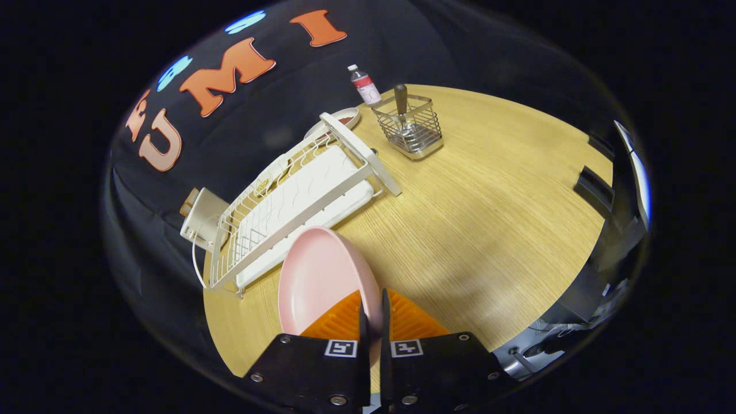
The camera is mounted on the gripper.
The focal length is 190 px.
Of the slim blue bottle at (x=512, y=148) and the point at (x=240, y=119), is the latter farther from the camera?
no slim blue bottle in view

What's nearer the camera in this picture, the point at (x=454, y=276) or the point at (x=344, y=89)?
point at (x=454, y=276)

